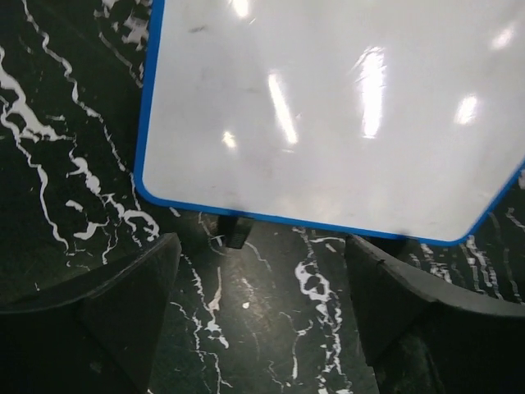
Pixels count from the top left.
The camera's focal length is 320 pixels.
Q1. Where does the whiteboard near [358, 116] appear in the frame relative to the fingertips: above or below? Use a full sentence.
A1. In the frame, the whiteboard near [358, 116] is above the fingertips.

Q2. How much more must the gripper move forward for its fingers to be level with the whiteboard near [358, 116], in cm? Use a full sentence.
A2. Looking down the gripper's axis, the fingertips are behind the whiteboard near [358, 116] by 9.9cm.

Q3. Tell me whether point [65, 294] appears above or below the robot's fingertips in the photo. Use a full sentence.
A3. Point [65, 294] appears below the robot's fingertips in the photo.

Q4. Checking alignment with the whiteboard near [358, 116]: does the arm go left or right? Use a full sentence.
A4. In this image, the whiteboard near [358, 116] sits on the gripper's right.

